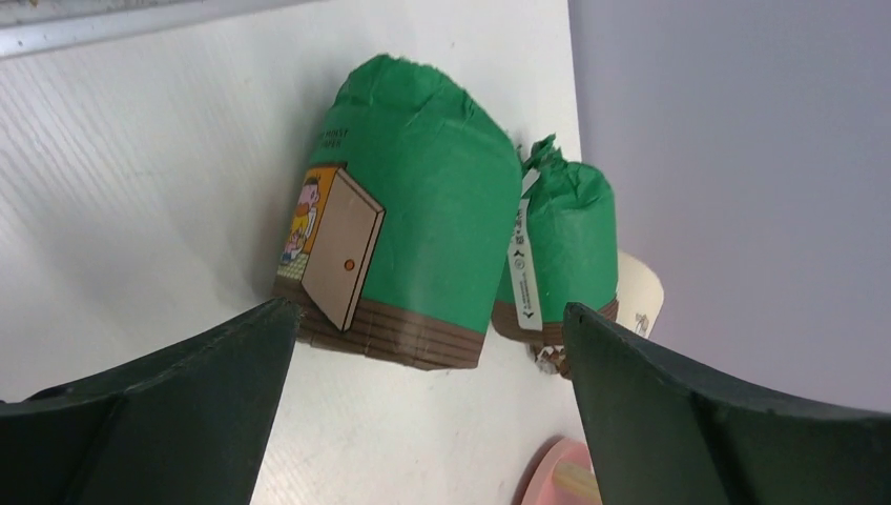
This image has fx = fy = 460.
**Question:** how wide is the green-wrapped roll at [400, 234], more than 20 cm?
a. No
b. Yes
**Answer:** a.

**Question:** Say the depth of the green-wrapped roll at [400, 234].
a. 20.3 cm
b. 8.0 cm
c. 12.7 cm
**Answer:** a.

